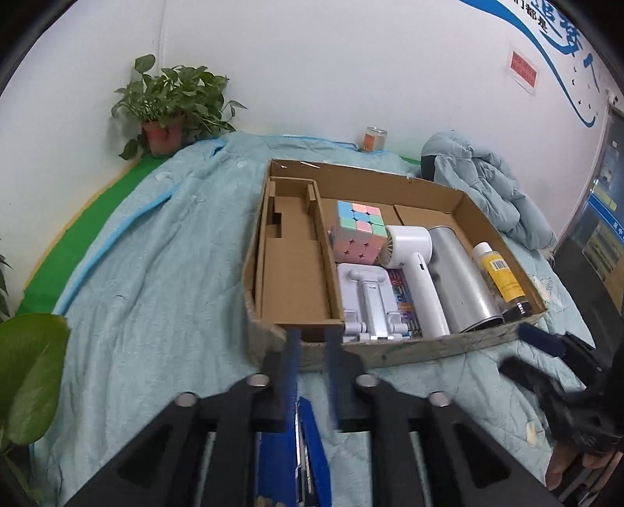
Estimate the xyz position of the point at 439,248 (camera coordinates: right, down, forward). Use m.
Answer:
(0.168, -0.030, 0.286)

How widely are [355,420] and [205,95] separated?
0.867 metres

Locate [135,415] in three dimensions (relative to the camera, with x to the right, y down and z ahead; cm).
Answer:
(-18.1, 14.7, 16.2)

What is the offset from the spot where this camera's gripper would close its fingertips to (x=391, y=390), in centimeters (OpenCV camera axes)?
(2.7, 0.5, -6.1)

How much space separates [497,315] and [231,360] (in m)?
0.298

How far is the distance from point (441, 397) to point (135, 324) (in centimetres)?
31.2

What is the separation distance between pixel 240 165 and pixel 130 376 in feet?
1.823

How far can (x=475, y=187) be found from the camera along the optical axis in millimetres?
509

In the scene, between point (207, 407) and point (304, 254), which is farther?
point (304, 254)

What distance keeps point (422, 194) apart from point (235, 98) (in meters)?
0.744

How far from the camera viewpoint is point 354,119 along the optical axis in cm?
80.0

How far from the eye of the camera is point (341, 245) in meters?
0.276

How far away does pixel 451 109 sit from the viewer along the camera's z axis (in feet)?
2.448

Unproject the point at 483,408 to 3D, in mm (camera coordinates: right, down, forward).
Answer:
(216, 174, 208)

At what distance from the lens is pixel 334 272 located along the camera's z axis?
0.251 metres

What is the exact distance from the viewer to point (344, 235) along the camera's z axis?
0.876 ft

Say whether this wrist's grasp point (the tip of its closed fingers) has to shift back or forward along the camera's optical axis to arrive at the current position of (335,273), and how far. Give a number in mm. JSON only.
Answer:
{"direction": "forward", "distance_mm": 120}

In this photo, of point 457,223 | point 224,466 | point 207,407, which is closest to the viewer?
point 224,466

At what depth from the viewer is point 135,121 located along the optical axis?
1.787 ft

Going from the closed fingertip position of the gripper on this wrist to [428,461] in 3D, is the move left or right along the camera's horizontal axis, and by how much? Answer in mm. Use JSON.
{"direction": "right", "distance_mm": 34}

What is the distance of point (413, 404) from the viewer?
0.065 meters

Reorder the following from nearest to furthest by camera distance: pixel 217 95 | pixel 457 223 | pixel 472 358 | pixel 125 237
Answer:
1. pixel 472 358
2. pixel 125 237
3. pixel 457 223
4. pixel 217 95

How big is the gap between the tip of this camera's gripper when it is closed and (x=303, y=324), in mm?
72

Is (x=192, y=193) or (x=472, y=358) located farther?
(x=192, y=193)

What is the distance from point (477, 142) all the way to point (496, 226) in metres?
0.245

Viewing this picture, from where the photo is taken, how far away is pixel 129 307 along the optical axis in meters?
0.239

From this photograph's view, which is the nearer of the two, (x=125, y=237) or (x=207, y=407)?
(x=207, y=407)
